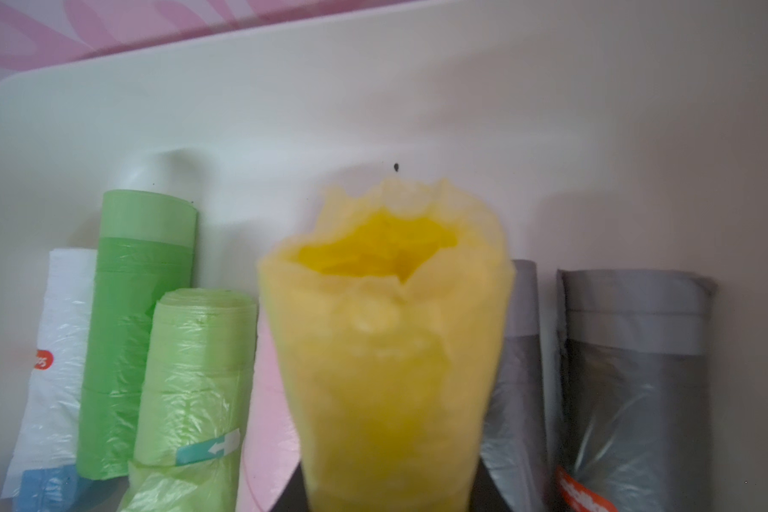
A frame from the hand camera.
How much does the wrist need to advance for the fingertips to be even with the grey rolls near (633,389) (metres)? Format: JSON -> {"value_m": 0.009}
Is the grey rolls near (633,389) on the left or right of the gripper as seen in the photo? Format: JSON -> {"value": "right"}
